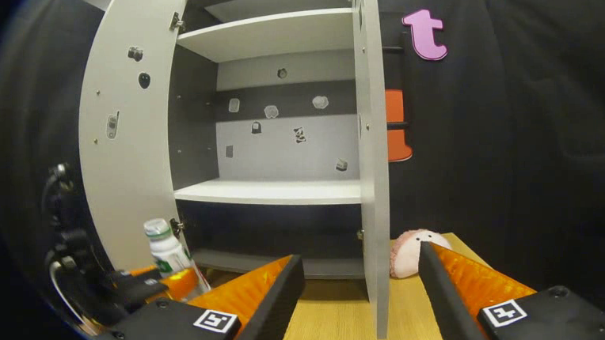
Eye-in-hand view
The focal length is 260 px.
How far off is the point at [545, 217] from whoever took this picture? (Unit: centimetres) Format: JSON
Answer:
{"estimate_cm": 64.8}
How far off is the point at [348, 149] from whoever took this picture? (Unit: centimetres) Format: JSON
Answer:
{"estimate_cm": 83.3}
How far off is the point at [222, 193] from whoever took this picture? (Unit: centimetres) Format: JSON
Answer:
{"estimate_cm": 65.1}
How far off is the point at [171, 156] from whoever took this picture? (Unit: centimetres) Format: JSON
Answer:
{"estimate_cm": 62.8}
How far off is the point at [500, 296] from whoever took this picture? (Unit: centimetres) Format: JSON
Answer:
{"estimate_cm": 6.9}
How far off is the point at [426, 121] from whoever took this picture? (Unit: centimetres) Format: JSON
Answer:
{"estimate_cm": 90.1}
